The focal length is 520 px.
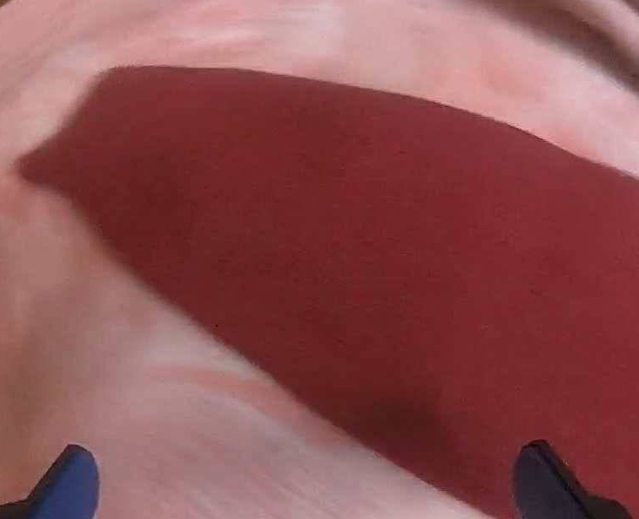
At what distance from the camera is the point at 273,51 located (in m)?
0.222

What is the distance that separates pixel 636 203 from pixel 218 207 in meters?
0.148

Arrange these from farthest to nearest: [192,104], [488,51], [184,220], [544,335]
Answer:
[488,51] > [192,104] > [184,220] > [544,335]

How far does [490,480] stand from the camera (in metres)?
0.123

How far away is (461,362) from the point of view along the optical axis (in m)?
0.136

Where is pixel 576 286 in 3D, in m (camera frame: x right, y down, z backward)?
(0.079, 0.007, -0.146)

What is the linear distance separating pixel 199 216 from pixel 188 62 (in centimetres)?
9.9

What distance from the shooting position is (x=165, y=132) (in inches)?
7.33

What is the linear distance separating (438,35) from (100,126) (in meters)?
0.156

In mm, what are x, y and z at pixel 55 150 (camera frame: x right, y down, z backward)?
(-110, -48, -195)

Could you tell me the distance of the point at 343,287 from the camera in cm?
14.9

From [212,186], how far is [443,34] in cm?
13.7

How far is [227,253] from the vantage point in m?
0.159

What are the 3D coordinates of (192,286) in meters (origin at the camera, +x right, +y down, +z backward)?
(-0.039, 0.008, -0.157)

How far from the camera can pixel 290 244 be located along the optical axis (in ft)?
0.518

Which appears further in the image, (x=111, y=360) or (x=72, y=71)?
(x=72, y=71)

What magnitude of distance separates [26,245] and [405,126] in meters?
0.147

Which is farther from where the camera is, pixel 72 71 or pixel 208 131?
pixel 72 71

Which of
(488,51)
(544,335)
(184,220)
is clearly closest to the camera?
(544,335)

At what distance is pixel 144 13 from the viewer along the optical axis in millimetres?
254

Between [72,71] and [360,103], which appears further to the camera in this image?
[72,71]

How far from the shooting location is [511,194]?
164 mm

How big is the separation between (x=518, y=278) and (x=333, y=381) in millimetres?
63
